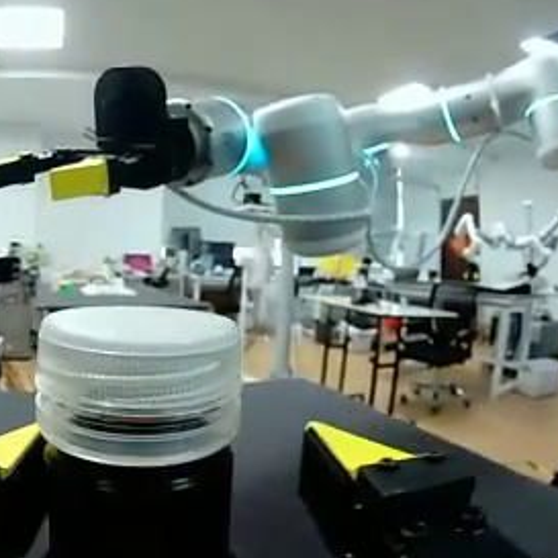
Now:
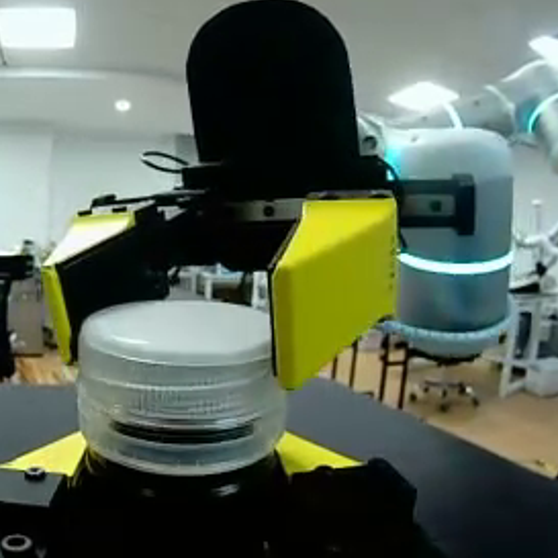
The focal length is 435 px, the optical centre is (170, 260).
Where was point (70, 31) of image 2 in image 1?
[58, 31]
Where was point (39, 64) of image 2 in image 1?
[28, 64]
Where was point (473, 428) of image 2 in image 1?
[464, 430]
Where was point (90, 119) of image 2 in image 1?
[78, 119]
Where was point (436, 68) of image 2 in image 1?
[426, 69]
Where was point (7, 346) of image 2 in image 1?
out of view
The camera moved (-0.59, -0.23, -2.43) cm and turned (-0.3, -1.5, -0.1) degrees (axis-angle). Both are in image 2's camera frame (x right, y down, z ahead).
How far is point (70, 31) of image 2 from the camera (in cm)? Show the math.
Match in image 1: (58, 31)
Lens distortion: too large to triangulate
Estimated depth ≈ 265.1 cm
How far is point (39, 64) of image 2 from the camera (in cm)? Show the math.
Match in image 1: (28, 64)
Lens distortion: too large to triangulate
Estimated depth ≈ 319.5 cm
